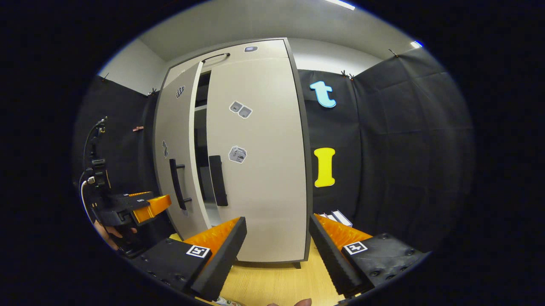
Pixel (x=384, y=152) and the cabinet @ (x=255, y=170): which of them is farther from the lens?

My answer is pixel (x=384, y=152).

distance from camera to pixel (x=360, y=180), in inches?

Roughly 37.9 in.

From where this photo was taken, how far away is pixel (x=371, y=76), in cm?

It's 65.9 cm away.

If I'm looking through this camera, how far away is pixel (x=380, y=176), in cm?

74.9 cm, roughly.

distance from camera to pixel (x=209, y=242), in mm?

Depth: 80 mm.

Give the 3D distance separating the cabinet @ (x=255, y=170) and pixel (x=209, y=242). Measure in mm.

About 255 mm apart.

